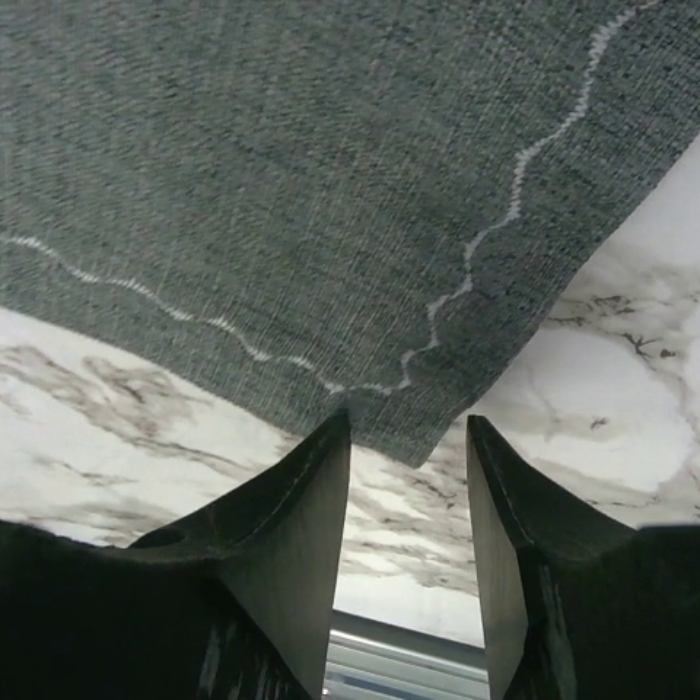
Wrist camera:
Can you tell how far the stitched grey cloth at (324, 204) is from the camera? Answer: about 11.8 centimetres
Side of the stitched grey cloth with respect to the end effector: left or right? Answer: left
